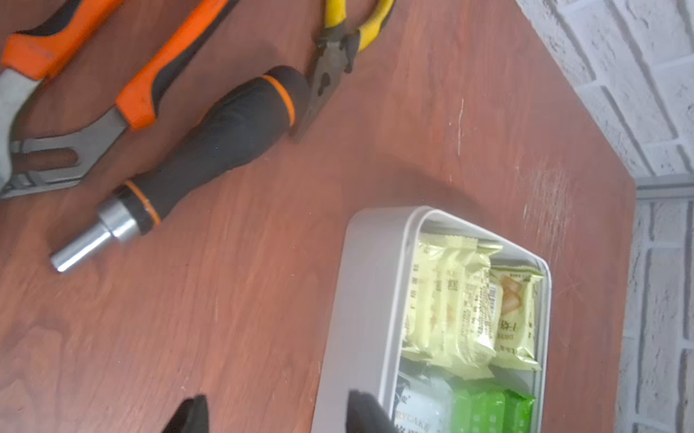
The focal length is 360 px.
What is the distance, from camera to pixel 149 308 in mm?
176

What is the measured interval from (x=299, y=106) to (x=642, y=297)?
0.74m

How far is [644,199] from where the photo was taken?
2.471 ft

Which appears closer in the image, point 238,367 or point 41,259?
point 41,259

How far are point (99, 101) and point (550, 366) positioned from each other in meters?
0.53

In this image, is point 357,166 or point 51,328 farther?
point 357,166

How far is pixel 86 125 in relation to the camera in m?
0.15

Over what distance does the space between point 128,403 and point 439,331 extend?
0.20 m

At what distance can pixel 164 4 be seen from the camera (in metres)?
0.18

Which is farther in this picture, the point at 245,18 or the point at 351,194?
the point at 351,194

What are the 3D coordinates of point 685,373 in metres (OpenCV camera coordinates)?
(0.487, 0.213, 0.647)

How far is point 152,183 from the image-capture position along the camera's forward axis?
154mm

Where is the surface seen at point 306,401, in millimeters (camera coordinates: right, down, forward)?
(-29, 114, 245)

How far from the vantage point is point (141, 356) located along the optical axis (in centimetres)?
17.3

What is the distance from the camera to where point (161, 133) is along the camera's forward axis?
0.18 meters

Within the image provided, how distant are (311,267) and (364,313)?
0.04 meters

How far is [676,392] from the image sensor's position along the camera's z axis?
2.117ft

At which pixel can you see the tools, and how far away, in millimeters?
[212, 148], 170 millimeters
